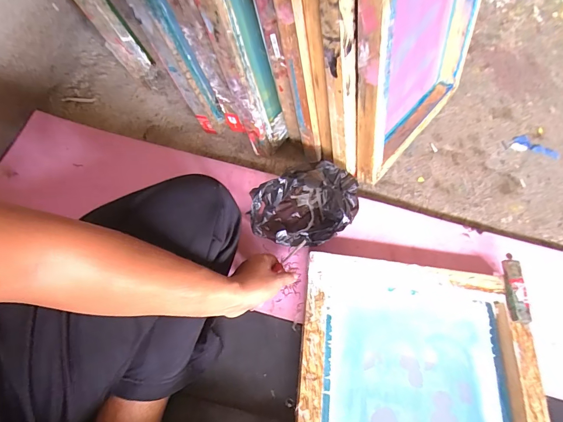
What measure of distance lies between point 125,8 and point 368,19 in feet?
1.517

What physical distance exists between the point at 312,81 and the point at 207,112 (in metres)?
0.235

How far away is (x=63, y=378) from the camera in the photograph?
408 mm

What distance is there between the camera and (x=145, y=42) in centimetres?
70.3

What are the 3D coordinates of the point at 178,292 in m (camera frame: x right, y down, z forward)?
(-0.124, 0.098, 0.413)

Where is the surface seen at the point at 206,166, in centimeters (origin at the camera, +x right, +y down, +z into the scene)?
(-15.3, -9.1, 69.7)

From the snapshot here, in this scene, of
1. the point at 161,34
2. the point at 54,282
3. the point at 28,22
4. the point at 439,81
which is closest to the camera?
the point at 54,282

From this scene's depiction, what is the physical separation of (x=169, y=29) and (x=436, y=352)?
0.700 metres

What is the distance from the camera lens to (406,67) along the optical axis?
0.644 metres

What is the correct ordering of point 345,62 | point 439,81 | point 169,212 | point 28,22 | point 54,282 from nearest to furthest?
1. point 54,282
2. point 169,212
3. point 345,62
4. point 28,22
5. point 439,81

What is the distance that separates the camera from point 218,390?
20.90 inches

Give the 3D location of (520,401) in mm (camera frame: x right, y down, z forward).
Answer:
(366, 291, 525)

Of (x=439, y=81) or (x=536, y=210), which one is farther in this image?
(x=439, y=81)

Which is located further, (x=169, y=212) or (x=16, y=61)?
(x=16, y=61)

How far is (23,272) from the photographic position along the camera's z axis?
0.302 meters

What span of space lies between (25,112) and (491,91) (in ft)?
3.445

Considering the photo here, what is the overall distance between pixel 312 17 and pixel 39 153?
0.560 m

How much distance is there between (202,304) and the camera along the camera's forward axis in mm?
442

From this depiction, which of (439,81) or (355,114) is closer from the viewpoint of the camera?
(355,114)

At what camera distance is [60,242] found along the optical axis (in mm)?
323

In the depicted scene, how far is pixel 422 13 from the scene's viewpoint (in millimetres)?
594

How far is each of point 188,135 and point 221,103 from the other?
10.5 centimetres

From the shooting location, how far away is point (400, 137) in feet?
2.393
